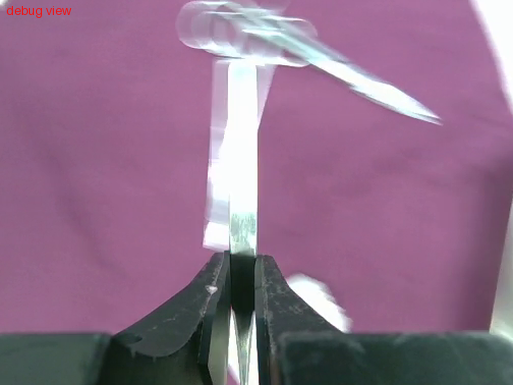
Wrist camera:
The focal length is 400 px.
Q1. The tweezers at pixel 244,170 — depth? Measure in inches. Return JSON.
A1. {"result_in": 5.2}

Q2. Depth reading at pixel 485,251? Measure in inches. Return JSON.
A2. {"result_in": 11.9}

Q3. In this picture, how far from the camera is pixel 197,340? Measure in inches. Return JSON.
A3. {"result_in": 2.8}

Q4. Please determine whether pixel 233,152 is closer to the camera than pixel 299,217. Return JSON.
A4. {"result": true}

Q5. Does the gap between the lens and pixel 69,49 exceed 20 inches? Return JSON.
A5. {"result": false}

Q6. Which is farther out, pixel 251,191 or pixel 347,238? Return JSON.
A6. {"result": "pixel 347,238"}

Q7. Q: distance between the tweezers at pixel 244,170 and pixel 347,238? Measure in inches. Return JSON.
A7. {"result_in": 6.9}

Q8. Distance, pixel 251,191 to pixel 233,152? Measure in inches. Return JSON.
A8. {"result_in": 0.6}

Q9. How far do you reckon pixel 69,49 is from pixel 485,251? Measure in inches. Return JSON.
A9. {"result_in": 12.9}

